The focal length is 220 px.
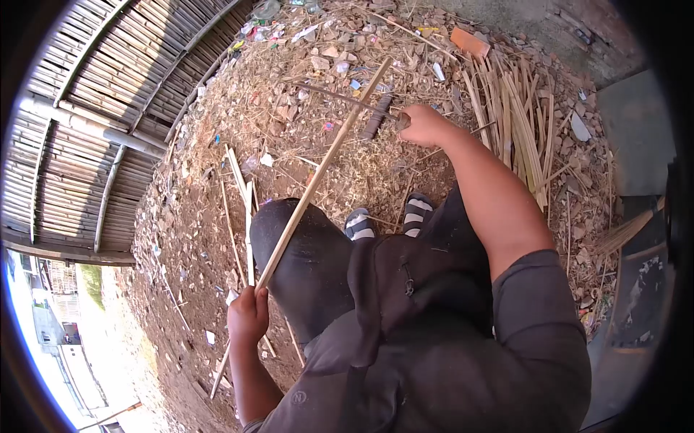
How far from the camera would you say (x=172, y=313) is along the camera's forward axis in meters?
1.015

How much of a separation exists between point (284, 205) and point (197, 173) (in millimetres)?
986

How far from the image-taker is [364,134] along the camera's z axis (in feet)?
2.745

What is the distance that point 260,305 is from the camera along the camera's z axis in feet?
1.245

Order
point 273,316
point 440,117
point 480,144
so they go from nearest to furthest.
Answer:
point 480,144 → point 440,117 → point 273,316

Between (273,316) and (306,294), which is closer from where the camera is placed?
(306,294)

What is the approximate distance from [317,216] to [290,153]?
55.7 cm

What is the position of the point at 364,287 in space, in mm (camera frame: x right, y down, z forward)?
(26, 95, 272)

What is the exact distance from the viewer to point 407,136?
0.394 meters

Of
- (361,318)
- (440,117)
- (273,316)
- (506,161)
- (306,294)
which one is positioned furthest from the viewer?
(273,316)

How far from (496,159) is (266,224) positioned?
0.417m

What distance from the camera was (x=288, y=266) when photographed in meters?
0.404

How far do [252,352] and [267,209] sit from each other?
0.290m

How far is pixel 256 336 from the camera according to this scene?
0.350m

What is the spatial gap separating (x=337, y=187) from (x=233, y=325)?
609 mm

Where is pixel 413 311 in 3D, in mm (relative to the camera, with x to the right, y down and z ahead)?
(78, 110, 225)

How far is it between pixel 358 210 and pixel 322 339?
0.508m

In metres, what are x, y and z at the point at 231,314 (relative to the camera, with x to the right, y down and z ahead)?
(-0.214, 0.193, 0.355)

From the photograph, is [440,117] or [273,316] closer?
[440,117]

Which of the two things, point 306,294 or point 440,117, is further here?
point 306,294

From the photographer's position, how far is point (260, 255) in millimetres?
412

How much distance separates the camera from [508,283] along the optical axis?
20.0cm

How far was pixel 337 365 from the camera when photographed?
243mm
